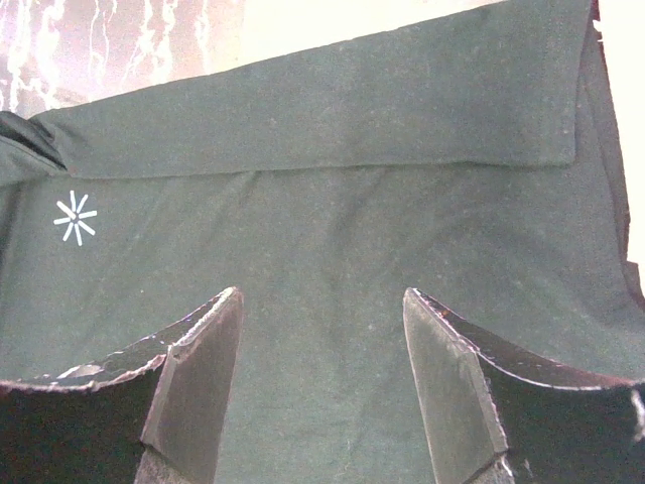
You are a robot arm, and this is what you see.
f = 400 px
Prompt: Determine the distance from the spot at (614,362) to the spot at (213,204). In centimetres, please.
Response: 32.4 cm.

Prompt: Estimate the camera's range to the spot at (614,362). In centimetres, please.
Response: 26.2 cm.

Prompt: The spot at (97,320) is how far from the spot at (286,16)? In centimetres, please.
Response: 32.6 cm.

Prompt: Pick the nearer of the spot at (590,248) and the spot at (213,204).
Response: The spot at (590,248).

